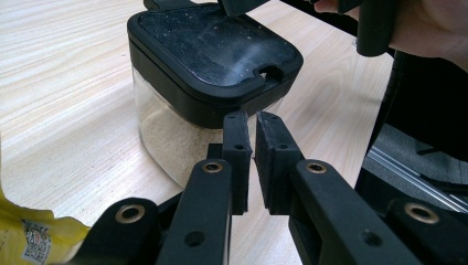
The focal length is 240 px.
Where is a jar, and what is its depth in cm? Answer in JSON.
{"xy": [216, 67], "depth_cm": 11.1}
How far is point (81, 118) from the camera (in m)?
0.18
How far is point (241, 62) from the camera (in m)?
0.12
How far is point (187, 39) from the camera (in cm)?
12.1
